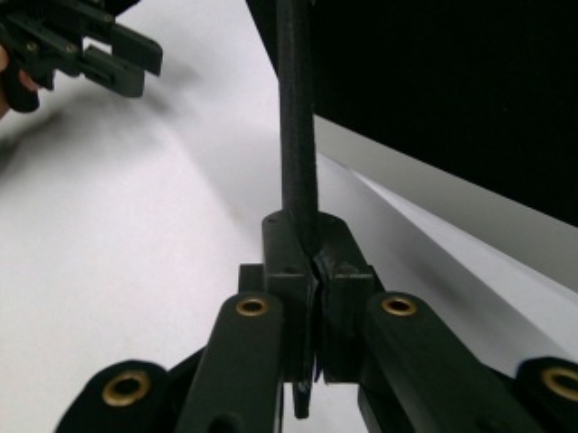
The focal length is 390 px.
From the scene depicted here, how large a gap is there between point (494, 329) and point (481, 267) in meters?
0.03

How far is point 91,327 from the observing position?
0.21 metres

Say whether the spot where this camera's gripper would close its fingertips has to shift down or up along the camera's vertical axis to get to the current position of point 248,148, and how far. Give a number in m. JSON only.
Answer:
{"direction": "up", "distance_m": 0.050}

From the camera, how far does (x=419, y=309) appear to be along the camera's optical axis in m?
0.07

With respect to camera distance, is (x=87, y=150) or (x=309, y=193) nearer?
(x=309, y=193)

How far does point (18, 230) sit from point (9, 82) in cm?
12.0

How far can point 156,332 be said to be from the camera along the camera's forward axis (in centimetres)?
20.0

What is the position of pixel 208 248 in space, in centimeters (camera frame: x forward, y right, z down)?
(21.9, -4.5, 1.8)

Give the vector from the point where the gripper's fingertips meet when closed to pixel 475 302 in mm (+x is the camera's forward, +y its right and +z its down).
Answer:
(49, 73, 28)

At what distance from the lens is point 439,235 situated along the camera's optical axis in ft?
0.59

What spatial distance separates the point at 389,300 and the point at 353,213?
132 millimetres

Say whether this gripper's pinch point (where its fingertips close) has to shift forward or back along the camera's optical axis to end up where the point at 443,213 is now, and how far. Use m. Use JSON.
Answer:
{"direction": "forward", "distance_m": 0.066}

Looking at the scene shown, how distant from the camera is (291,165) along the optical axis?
91mm

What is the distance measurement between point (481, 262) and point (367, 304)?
0.12 m

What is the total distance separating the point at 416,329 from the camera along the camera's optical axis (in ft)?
0.21

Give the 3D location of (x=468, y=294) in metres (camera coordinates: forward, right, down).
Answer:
(0.165, 0.073, 0.032)

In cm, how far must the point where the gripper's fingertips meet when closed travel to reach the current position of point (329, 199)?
10.2

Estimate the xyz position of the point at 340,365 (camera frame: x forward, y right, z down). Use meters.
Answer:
(0.078, 0.010, 0.030)

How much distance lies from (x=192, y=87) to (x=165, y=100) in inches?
0.98

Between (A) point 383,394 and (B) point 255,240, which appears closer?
(A) point 383,394

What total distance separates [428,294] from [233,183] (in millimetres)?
128

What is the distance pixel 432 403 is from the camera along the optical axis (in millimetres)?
50

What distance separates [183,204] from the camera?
244 mm

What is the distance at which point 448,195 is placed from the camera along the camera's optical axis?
16.5 cm

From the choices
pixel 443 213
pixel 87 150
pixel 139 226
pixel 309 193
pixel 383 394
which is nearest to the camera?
pixel 383 394

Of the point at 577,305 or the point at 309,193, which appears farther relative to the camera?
the point at 577,305

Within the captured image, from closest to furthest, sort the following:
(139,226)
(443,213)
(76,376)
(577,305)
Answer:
(577,305), (443,213), (76,376), (139,226)
